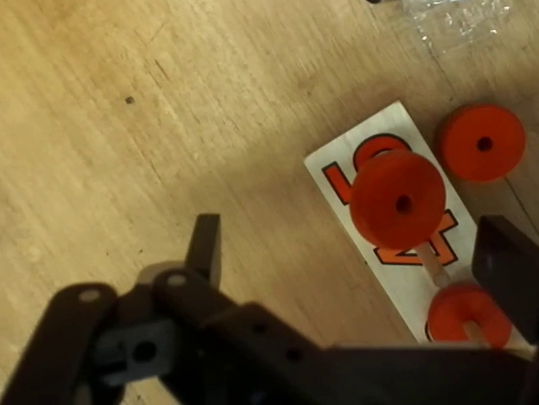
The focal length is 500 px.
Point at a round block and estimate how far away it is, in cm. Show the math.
Location: (481, 134)
Endpoints: (438, 143), (525, 143)
Size in the image = 525 − 438 = 87 px
Real size ≈ 3.8 cm
Depth = focal length × real size / size in the image = 500 × 3.8 / 87 = 21.8 cm
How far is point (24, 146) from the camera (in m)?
0.273
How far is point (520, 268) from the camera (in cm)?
13.5
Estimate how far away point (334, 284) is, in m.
0.261
